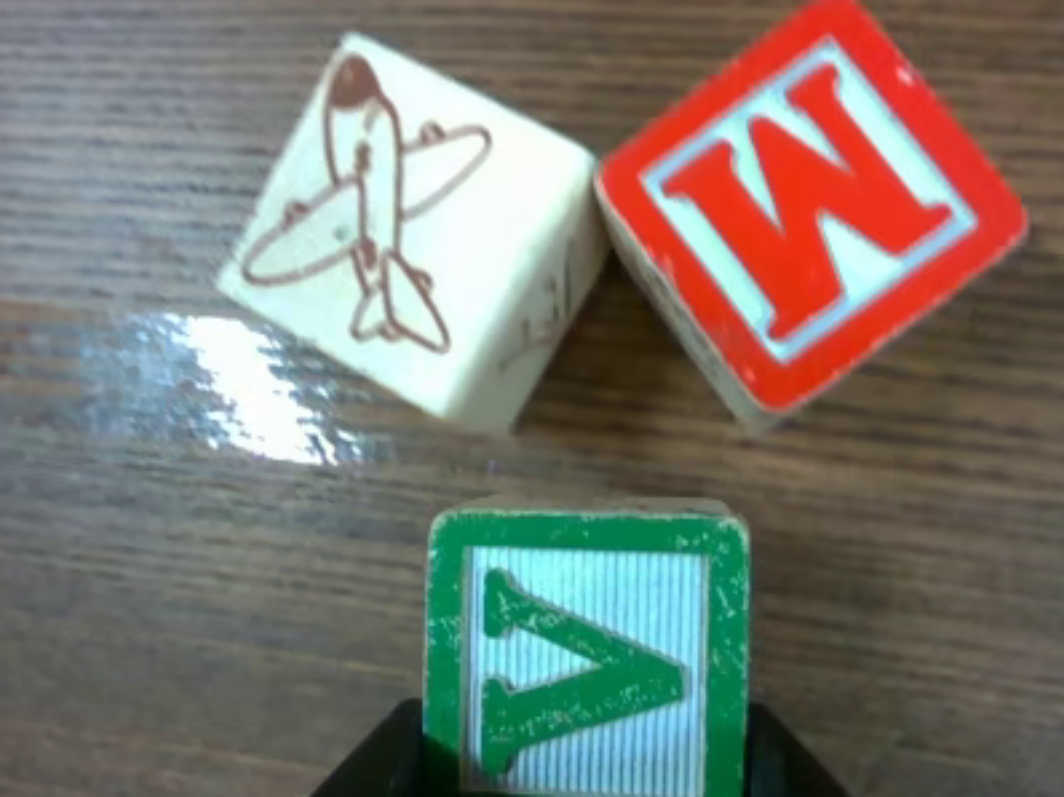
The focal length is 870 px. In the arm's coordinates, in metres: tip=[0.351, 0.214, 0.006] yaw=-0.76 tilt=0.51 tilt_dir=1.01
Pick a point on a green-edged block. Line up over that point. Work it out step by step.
Green-edged block: at (584, 686)
Spot straight below the gripper: (583, 744)
Error right in the picture ≈ 0.002 m
Error up in the picture ≈ 0.010 m
Picture right, in the arm's axes = (cos(yaw), sin(yaw)) = (cos(-0.76), sin(-0.76)) = (0.725, -0.689)
Picture up, in the arm's axes = (-sin(yaw), cos(yaw)) = (0.689, 0.725)
Move = error right · picture right + error up · picture up = 0.002 · (0.725, -0.689) + 0.010 · (0.689, 0.725) = (0.008, 0.006) m
Target = tip + move = (0.351, 0.214) + (0.008, 0.006) = (0.359, 0.220) m
Length of the move = √(0.008² + 0.006²) = 0.010 m
Lined up before moving (within 0.02 m)? 0.010 < 0.02, so yes
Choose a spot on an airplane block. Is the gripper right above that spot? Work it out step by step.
Airplane block: at (423, 244)
Spot straight below the gripper: (583, 744)
Error right in the picture ≈ -0.015 m
Error up in the picture ≈ 0.052 m
Picture right, in the arm's axes = (cos(yaw), sin(yaw)) = (cos(-0.76), sin(-0.76)) = (0.725, -0.689)
Picture up, in the arm's axes = (-sin(yaw), cos(yaw)) = (0.689, 0.725)
Move = error right · picture right + error up · picture up = -0.015 · (0.725, -0.689) + 0.052 · (0.689, 0.725) = (0.025, 0.048) m
Target = tip + move = (0.351, 0.214) + (0.025, 0.048) = (0.376, 0.262) m
Length of the move = √(0.025² + 0.048²) = 0.054 m
Lined up (within 0.02 m)? 0.054 ≥ 0.02, so no
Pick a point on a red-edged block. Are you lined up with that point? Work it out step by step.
Red-edged block: at (811, 204)
Spot straight below the gripper: (583, 744)
Error right in the picture ≈ 0.023 m
Error up in the picture ≈ 0.055 m
Picture right, in the arm's axes = (cos(yaw), sin(yaw)) = (cos(-0.76), sin(-0.76)) = (0.725, -0.689)
Picture up, in the arm's axes = (-sin(yaw), cos(yaw)) = (0.689, 0.725)
Move = error right · picture right + error up · picture up = 0.023 · (0.725, -0.689) + 0.055 · (0.689, 0.725) = (0.055, 0.024) m
Target = tip + move = (0.351, 0.214) + (0.055, 0.024) = (0.406, 0.238) m
Length of the move = √(0.055² + 0.024²) = 0.060 m
Lined up (within 0.02 m)? 0.060 ≥ 0.02, so no
